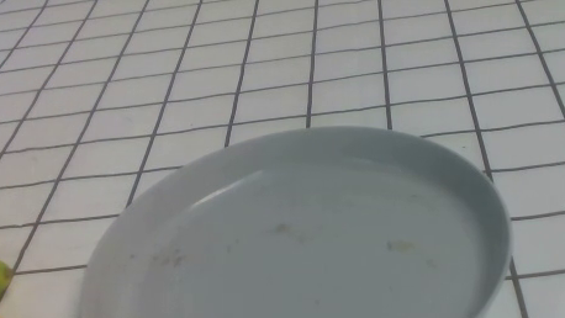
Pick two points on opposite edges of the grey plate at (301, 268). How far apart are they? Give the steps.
Real size ≈ 19.6 cm
Opposite edges: (84, 276), (503, 276)
Size in the image = 503 − 84 = 419 px
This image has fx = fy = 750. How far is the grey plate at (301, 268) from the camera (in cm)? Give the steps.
Depth = focal length × real size ÷ size in the image = 750 × 19.6 ÷ 419 = 35.1 cm
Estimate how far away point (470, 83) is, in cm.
50.0
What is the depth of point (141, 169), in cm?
47.2
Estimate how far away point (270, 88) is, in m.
0.53
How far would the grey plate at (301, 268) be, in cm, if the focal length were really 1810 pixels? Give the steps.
Depth = focal length × real size ÷ size in the image = 1810 × 19.6 ÷ 419 = 84.7 cm
